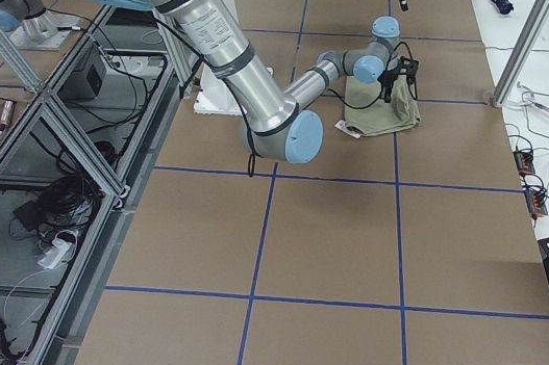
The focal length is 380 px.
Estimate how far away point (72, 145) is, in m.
1.738
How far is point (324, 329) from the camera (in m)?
0.975
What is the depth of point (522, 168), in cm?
136.3
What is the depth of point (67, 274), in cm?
180.7
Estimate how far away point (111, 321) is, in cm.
98.5
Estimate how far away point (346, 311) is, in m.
1.001
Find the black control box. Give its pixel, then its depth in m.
(84, 83), 2.402 m
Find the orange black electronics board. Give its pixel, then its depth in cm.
(524, 158), 137.6 cm
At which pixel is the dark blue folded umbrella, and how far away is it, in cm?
(503, 4), 196.7 cm
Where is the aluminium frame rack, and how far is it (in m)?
(74, 151), 1.757 m
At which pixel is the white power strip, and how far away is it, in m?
(58, 249), 1.849 m
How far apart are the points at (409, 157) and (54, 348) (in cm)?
176.8
